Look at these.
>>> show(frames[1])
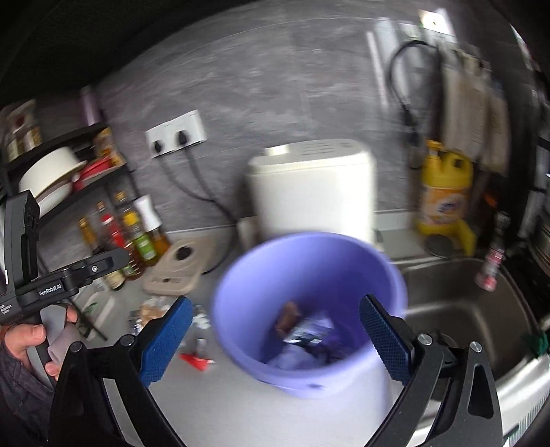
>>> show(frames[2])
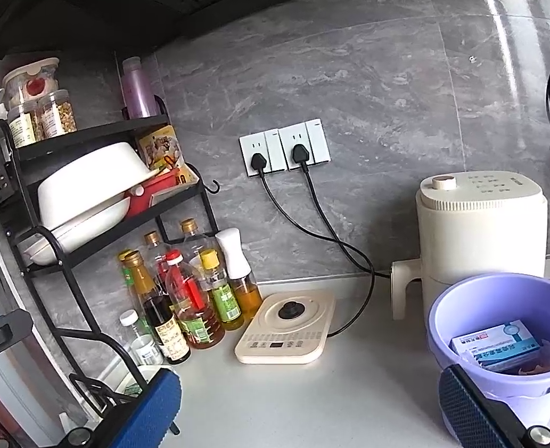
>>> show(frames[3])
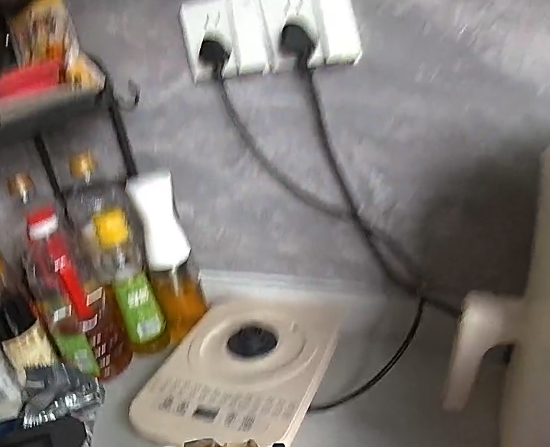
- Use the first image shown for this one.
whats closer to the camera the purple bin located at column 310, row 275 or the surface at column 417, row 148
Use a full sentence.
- Of the purple bin located at column 310, row 275 and the surface at column 417, row 148, the lower depth value goes to the purple bin located at column 310, row 275.
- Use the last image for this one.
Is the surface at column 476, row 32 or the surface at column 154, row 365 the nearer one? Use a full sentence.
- Comparing the surface at column 476, row 32 and the surface at column 154, row 365, the smaller distance from the camera belongs to the surface at column 476, row 32.
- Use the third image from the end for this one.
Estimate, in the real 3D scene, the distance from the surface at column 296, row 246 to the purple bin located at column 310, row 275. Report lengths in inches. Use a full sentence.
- In the real scene, the surface at column 296, row 246 and the purple bin located at column 310, row 275 are separated by 2.0 inches, point to point.
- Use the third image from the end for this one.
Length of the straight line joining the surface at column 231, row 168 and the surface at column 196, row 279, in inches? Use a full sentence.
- The distance of the surface at column 231, row 168 from the surface at column 196, row 279 is about 11.2 inches.
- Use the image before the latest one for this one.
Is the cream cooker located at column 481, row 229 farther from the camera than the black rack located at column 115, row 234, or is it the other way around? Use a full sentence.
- For the cream cooker located at column 481, row 229 versus the black rack located at column 115, row 234, the deeper object is the black rack.
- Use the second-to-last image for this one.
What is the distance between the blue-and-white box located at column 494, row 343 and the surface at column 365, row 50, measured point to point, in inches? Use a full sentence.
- The real-world distance between the blue-and-white box located at column 494, row 343 and the surface at column 365, row 50 is approximately 20.7 inches.
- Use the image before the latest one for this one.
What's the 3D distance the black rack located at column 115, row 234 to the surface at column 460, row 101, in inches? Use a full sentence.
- Taking depth into account, the black rack located at column 115, row 234 and the surface at column 460, row 101 are 24.7 inches apart.
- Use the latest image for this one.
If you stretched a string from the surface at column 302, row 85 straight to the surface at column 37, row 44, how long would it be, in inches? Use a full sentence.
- A string stretched from the surface at column 302, row 85 to the surface at column 37, row 44 would measure 13.0 inches.
